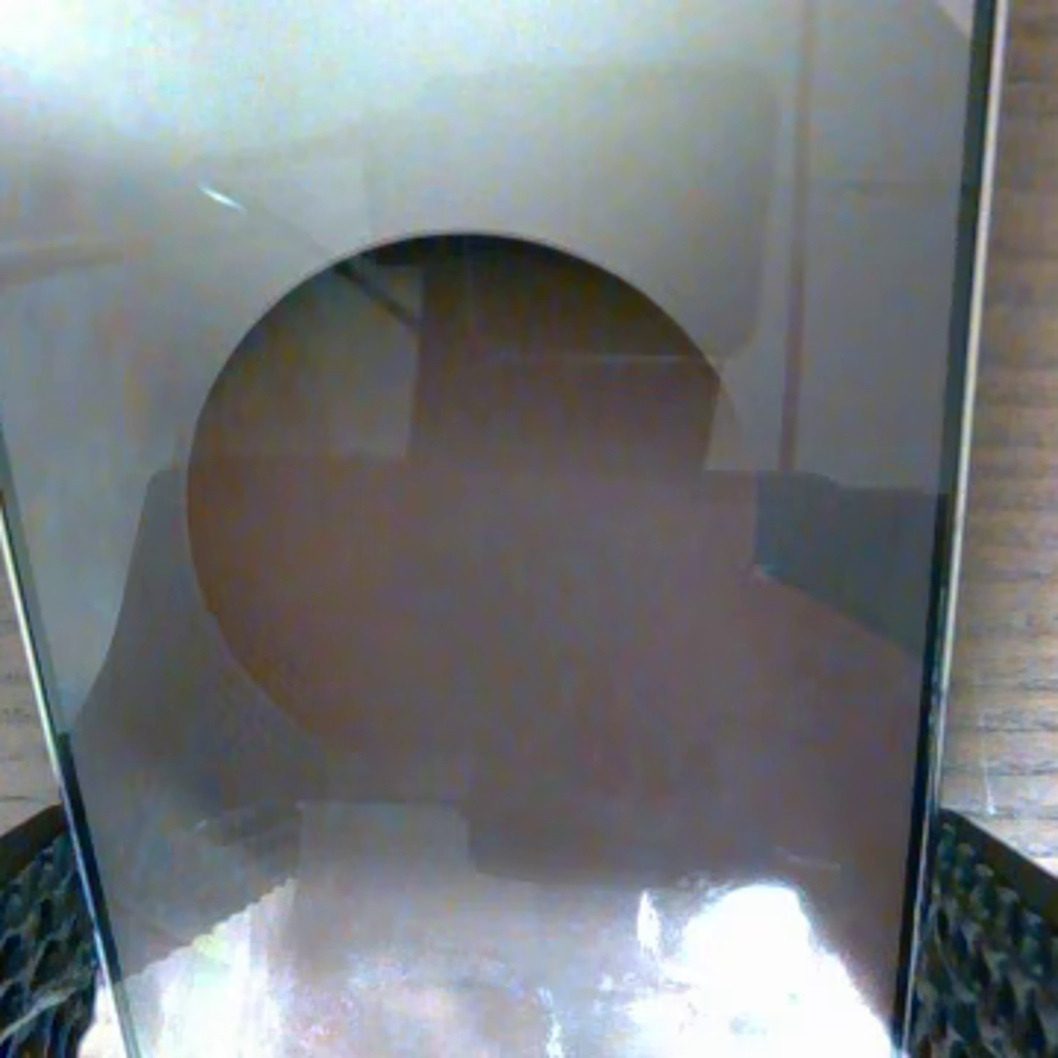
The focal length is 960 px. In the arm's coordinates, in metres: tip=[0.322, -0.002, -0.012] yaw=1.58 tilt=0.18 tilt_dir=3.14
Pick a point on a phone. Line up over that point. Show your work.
Phone: pixel (462, 292)
Going straight down, the gripper lands at: (498, 867)
Gap right in the image ≈ -0.003 m
Gap up in the image ≈ 0.056 m
Image right, in the arm's axes = (cos(yaw), sin(yaw)) = (cos(1.58), sin(1.58)) = (-0.009, 1.000)
Image up, in the arm's axes = (-sin(yaw), cos(yaw)) = (-1.000, -0.009)
Move = gap right · image right + gap up · image up = -0.003 · (-0.009, 1.000) + 0.056 · (-1.000, -0.009) = (-0.056, -0.004) m
New position = tip + move = (0.322, -0.002) + (-0.056, -0.004) = (0.266, -0.006) m
Distance to move = √((-0.056)² + (-0.004)²) = 0.056 m
Lined up before the move (within 0.02 m)? 0.056 ≥ 0.02, so no
